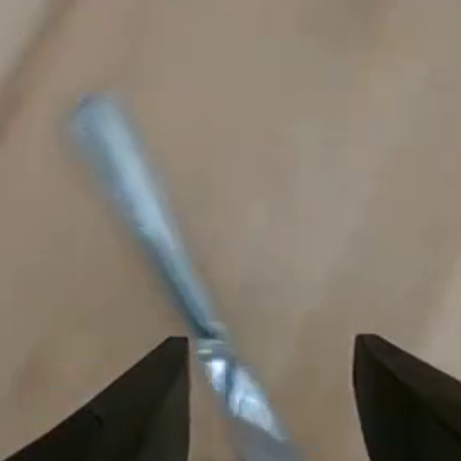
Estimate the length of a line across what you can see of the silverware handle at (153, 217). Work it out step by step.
Actual size ≈ 10.7 cm
Edge pixels: (84, 101), (222, 332)
Apparent size = √((222 - 84)² + (332 - 101)²) = 269 px
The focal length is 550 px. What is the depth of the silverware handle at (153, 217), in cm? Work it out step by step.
Distance = focal length · actual size / apparent size = 550 · 10.7 / 269 = 21.9 cm
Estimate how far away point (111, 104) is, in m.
0.22
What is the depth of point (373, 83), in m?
0.23
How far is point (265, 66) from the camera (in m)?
0.23
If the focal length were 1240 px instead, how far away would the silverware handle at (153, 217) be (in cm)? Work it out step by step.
Distance = focal length · actual size / apparent size = 1240 · 10.7 / 269 = 49.3 cm
